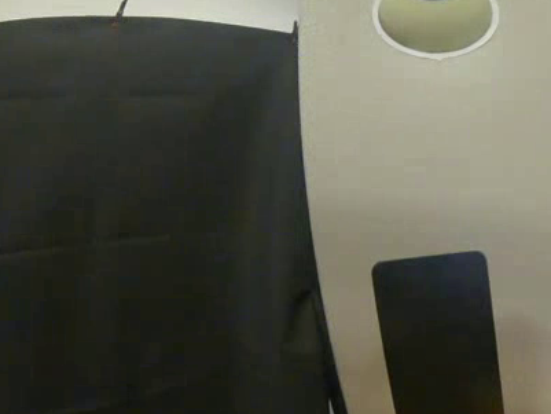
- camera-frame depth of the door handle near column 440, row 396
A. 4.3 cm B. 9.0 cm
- B.
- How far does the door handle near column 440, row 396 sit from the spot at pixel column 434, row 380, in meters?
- 0.005 m.
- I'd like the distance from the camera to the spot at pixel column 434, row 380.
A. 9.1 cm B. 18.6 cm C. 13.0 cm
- A.
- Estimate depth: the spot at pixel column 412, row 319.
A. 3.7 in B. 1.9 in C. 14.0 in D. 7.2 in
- A.
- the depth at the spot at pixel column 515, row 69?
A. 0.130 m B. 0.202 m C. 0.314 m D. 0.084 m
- A.
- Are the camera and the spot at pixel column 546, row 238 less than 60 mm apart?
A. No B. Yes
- A.
